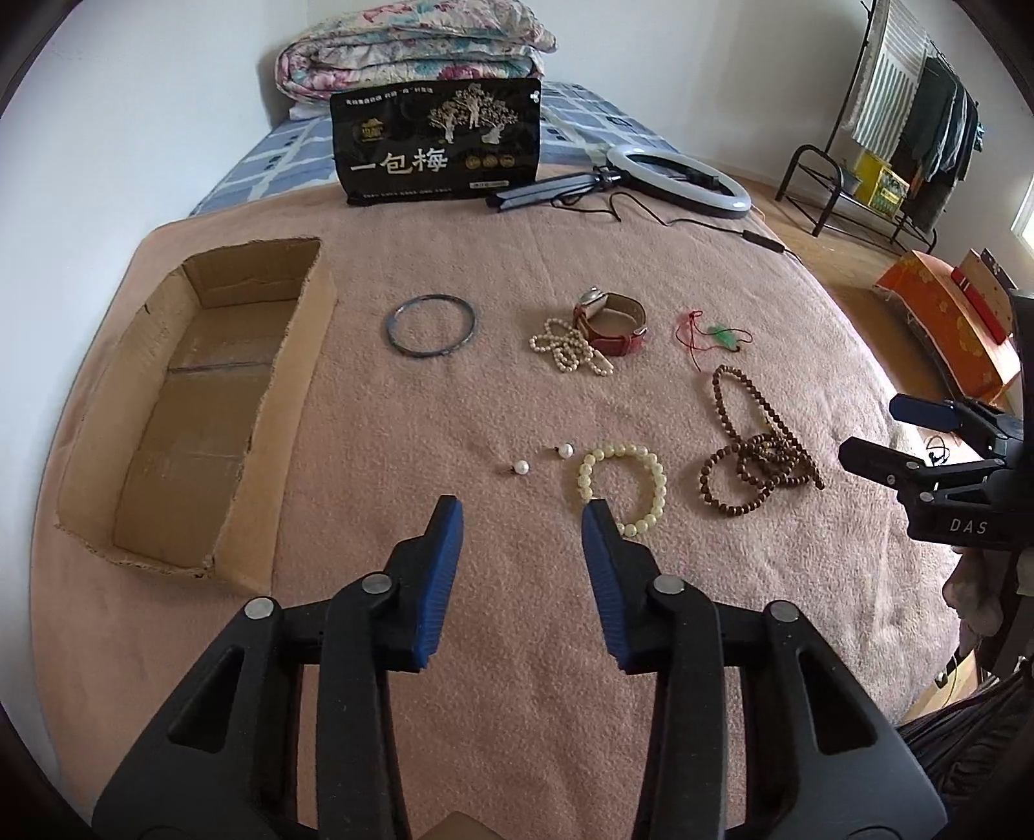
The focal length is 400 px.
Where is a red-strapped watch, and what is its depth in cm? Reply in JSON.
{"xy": [594, 302], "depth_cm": 31.1}
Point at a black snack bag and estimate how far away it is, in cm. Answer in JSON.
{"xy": [411, 141], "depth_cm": 36.2}
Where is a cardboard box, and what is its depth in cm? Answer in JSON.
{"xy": [185, 483], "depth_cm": 19.8}
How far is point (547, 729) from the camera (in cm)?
15.6
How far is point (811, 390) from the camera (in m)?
0.304
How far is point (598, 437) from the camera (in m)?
0.259
